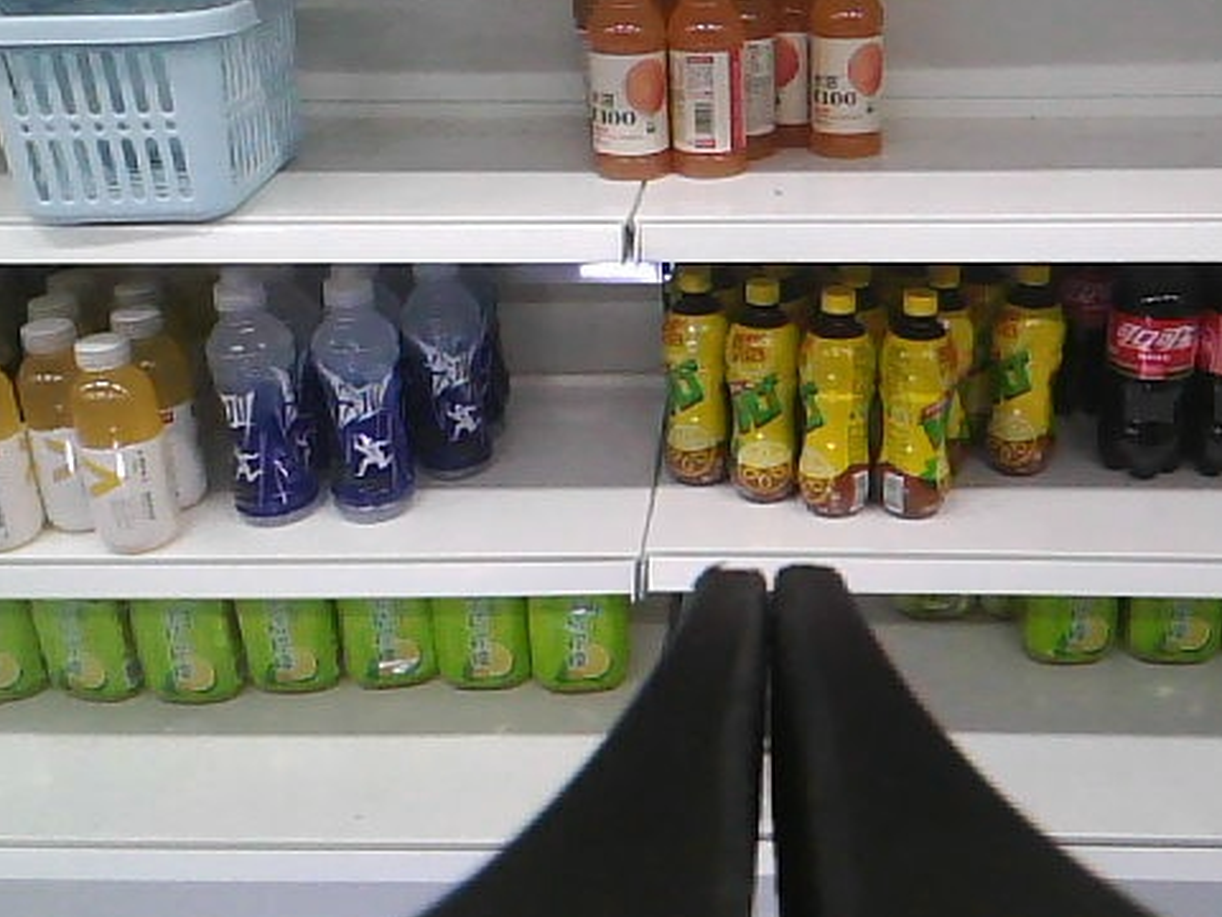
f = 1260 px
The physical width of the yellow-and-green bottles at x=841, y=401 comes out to 59 mm.
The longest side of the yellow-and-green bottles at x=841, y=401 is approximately 206 mm.
